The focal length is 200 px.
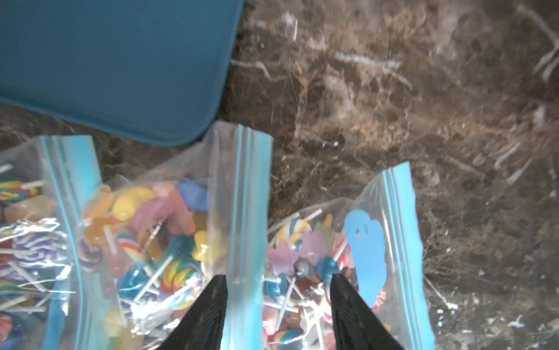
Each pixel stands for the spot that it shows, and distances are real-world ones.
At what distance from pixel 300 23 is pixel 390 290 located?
191mm

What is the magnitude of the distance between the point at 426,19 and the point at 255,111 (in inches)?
5.32

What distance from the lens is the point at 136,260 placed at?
114 millimetres

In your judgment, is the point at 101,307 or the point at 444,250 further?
the point at 444,250

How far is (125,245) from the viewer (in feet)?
0.37

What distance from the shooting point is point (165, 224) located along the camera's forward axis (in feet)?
0.38

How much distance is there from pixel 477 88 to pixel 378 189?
0.10 meters

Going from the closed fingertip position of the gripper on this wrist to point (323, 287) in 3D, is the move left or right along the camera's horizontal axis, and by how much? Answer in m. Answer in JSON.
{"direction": "right", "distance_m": 0.030}

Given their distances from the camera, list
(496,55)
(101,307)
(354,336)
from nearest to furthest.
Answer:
(354,336), (101,307), (496,55)

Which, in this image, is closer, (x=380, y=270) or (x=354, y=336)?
(x=354, y=336)

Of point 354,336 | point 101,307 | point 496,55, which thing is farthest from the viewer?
point 496,55

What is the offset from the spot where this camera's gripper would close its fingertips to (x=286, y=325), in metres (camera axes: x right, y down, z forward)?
(0.006, 0.041, 0.032)

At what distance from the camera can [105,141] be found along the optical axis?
5.64 inches

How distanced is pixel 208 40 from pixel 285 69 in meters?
0.06

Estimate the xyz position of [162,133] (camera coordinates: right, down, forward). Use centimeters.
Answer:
(-8.3, -2.8, 14.1)

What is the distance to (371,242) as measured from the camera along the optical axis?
0.12 metres

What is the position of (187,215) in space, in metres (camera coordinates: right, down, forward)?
(-0.054, 0.023, 0.119)

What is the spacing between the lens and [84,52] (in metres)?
0.14

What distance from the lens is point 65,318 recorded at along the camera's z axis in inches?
5.04

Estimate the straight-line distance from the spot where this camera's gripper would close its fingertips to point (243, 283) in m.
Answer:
0.03

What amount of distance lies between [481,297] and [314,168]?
17.0cm

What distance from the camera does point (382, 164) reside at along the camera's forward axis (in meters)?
0.15

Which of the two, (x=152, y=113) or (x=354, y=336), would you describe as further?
(x=152, y=113)

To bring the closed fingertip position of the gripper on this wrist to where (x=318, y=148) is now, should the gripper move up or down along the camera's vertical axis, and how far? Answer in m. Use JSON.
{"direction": "up", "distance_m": 0.069}

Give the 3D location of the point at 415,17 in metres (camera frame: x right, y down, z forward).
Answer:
(0.098, -0.104, 0.138)

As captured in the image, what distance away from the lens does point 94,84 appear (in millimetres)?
138

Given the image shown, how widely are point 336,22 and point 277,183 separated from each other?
114mm
